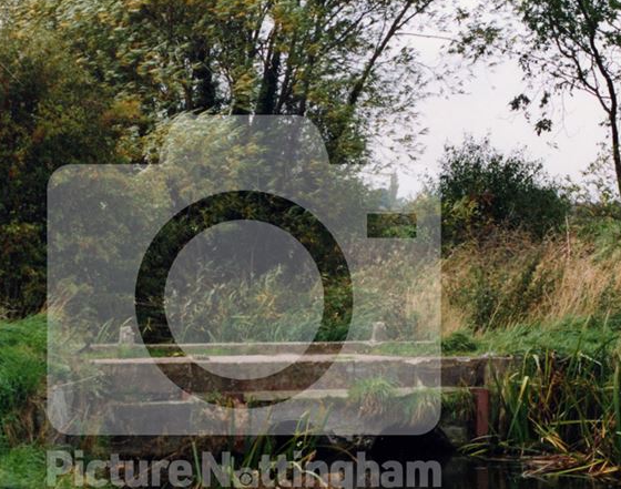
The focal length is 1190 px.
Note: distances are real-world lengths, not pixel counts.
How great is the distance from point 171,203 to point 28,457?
7400mm

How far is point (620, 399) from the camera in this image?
11.0 meters

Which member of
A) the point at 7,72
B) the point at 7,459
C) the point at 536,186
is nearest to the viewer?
the point at 7,459

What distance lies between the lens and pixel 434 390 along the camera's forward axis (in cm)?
1184

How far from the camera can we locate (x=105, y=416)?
32.0 ft

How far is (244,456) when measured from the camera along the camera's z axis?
924 centimetres

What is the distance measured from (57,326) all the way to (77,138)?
10.5 ft

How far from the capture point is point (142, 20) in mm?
18165

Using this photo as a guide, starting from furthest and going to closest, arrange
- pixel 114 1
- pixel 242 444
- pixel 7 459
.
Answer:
pixel 114 1 > pixel 242 444 > pixel 7 459

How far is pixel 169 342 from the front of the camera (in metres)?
14.2

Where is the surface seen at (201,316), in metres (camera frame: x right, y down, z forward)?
(-1.34, 0.89, 14.62)

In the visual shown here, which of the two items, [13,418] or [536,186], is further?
[536,186]

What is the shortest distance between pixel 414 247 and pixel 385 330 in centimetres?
352

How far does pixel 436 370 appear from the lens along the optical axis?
1203 cm

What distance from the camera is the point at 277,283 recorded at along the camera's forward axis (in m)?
16.0

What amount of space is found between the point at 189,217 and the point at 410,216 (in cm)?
419

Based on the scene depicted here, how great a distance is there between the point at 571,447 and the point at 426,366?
1.61 metres

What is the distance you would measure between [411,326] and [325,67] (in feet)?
21.8

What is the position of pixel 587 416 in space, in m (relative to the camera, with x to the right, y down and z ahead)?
(2.66, 1.65, 11.57)

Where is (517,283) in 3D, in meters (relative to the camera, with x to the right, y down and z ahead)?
(2.44, 0.46, 14.27)

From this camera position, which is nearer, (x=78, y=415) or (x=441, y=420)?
(x=78, y=415)

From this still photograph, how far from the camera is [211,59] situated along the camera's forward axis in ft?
61.9

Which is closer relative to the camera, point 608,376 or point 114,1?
point 608,376
